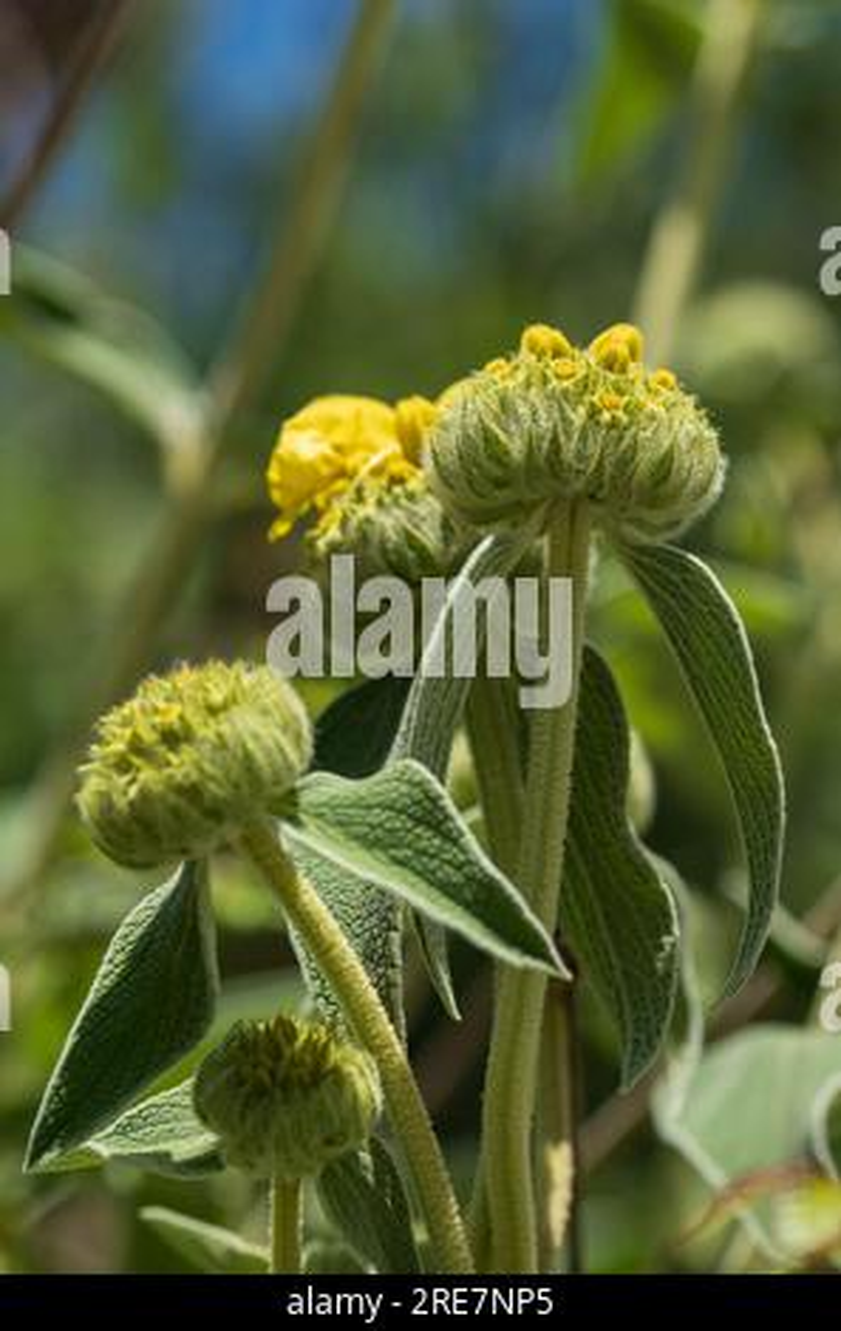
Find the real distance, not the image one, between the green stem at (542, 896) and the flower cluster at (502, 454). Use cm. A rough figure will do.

~6 centimetres

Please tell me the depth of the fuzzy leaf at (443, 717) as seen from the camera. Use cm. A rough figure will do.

~48 centimetres

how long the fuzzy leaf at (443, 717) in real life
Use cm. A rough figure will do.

~6 centimetres

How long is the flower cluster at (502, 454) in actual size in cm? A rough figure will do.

~6 centimetres

